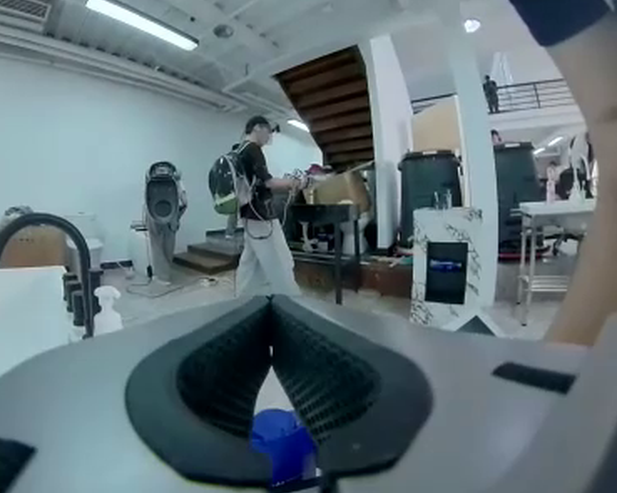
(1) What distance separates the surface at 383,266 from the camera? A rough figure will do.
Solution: 2.3 m.
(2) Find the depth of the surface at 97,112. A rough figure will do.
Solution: 2.0 m.
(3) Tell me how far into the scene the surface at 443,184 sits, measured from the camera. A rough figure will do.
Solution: 2.1 m.
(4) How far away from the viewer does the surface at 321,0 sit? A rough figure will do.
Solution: 1.7 m.
